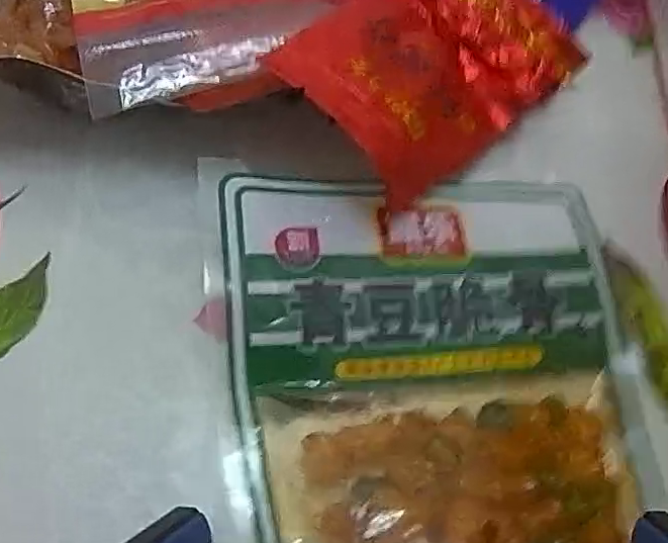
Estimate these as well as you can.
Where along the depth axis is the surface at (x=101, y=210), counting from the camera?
19.7 cm
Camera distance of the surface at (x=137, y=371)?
17.8 cm
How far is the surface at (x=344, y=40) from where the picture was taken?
19.1 cm
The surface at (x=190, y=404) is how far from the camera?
17.5 cm
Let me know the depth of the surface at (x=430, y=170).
19.3 cm
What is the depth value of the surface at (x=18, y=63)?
18.2 cm
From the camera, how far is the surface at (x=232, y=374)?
18.0 cm
